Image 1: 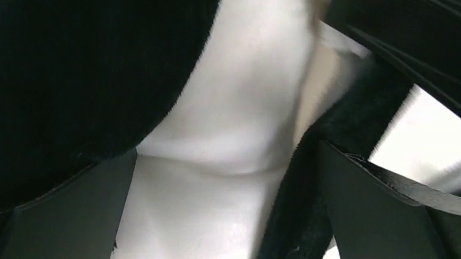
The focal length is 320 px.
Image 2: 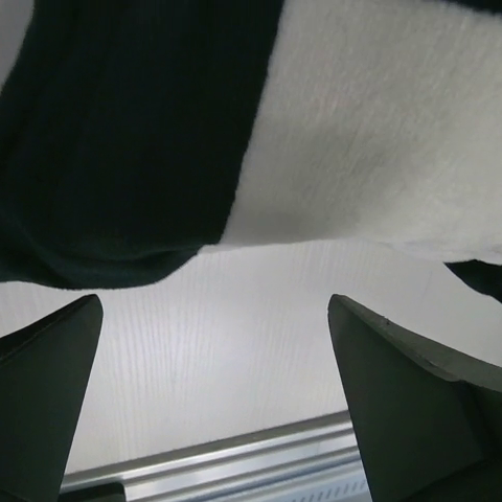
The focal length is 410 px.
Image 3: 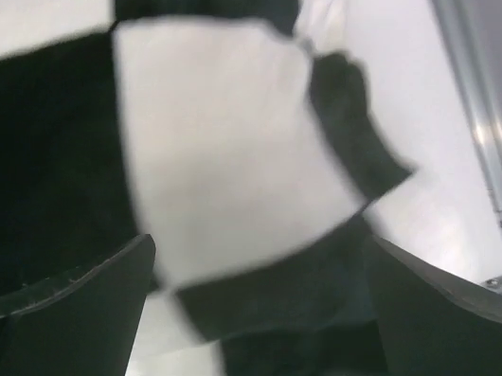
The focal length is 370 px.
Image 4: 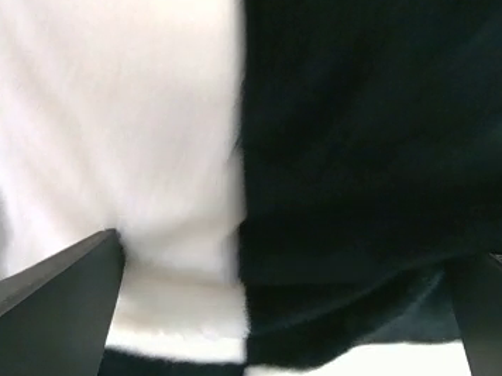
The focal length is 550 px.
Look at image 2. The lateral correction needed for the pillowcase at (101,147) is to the left.
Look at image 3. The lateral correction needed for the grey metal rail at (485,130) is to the right.
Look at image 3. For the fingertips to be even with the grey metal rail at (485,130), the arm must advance 236 mm.
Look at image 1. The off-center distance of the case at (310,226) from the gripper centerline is 49 mm right.
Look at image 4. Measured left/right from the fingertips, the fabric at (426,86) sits 41 mm right.
